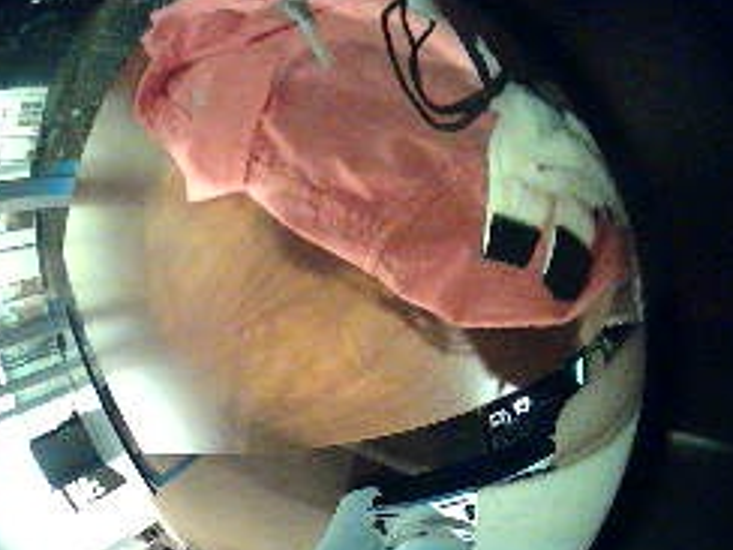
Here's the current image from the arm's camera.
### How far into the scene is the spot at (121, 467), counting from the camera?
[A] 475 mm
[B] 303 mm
B

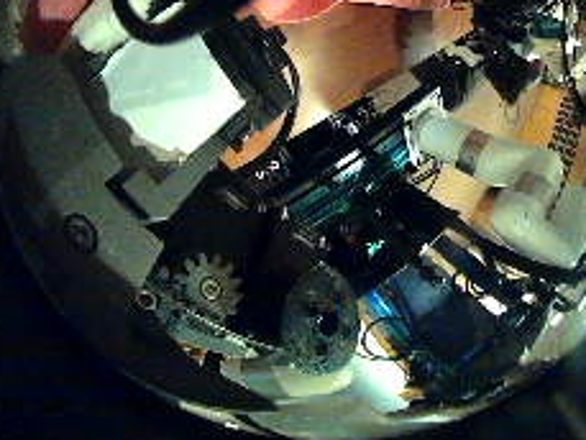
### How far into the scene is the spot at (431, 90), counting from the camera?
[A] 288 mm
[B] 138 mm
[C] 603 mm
A

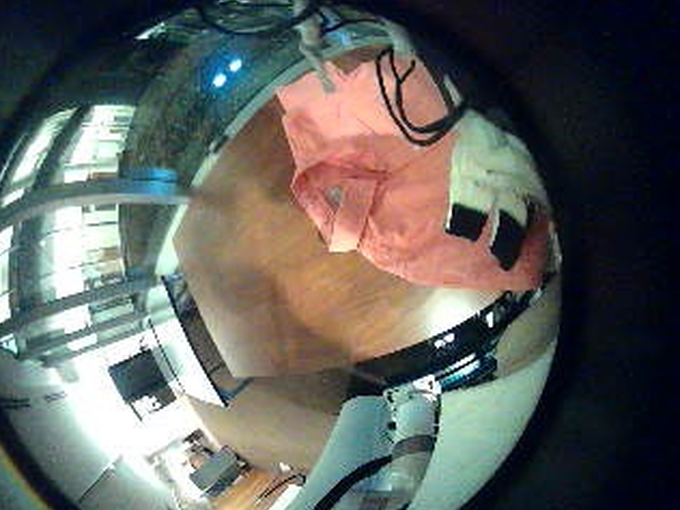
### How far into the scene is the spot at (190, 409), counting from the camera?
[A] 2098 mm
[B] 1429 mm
A

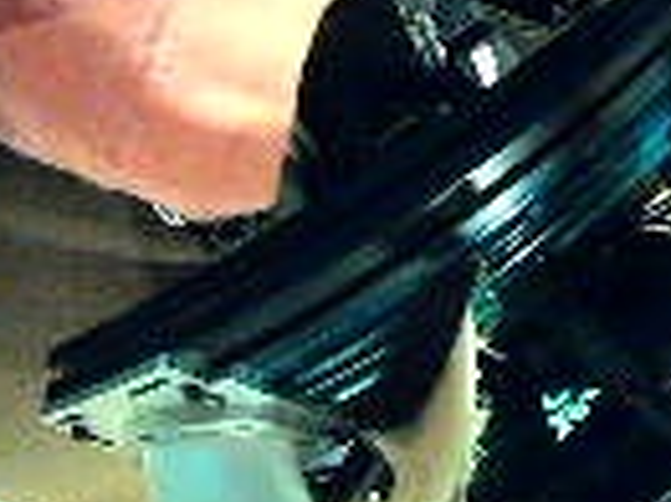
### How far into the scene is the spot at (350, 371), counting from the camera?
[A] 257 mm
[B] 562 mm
A

